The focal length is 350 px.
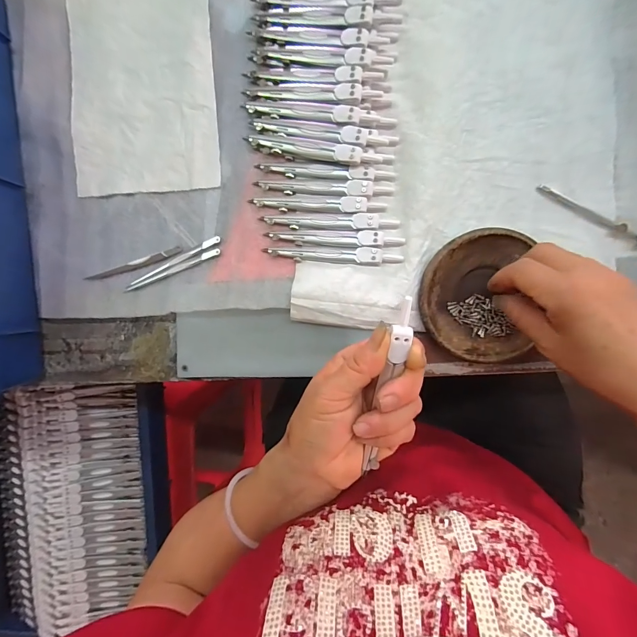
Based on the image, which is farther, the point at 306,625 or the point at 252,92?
the point at 252,92

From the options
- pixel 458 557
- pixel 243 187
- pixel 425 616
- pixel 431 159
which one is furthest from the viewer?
pixel 243 187

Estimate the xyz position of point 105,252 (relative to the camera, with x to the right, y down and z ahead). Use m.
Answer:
(-0.220, -0.069, 0.360)

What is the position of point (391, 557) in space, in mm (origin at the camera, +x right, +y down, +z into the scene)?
(45, 148, 220)

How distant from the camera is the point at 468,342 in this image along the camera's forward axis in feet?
1.042

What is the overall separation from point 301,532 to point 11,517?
57.4 centimetres

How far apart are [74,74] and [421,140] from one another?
0.354m

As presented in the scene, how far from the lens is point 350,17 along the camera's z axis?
1.005ft

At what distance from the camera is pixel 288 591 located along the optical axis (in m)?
0.202

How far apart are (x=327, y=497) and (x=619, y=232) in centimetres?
32.8

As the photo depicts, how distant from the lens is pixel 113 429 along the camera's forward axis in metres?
0.504

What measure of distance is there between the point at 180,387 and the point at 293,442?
1.499 ft

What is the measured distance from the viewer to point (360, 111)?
311 millimetres

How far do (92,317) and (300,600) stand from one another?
315 mm

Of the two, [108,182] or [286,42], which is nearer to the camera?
[286,42]

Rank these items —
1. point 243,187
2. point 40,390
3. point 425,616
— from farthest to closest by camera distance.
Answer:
1. point 40,390
2. point 243,187
3. point 425,616

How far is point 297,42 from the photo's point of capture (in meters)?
0.318

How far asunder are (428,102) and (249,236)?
0.202 m

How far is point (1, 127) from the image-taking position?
1.106ft

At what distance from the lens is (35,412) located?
1.596 ft

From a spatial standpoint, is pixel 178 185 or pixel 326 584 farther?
pixel 178 185

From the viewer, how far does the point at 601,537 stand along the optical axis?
976 millimetres

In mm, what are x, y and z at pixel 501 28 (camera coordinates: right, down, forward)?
(158, -252, 303)
